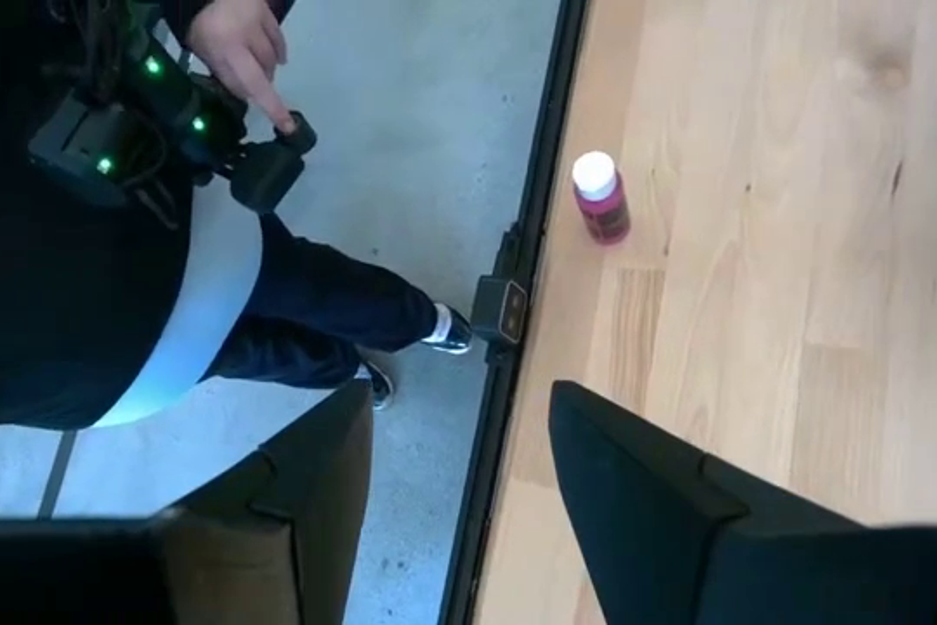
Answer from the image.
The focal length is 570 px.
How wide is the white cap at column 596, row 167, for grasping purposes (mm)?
The white cap at column 596, row 167: about 28 mm.
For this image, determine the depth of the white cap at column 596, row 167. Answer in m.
About 0.373 m from the camera.
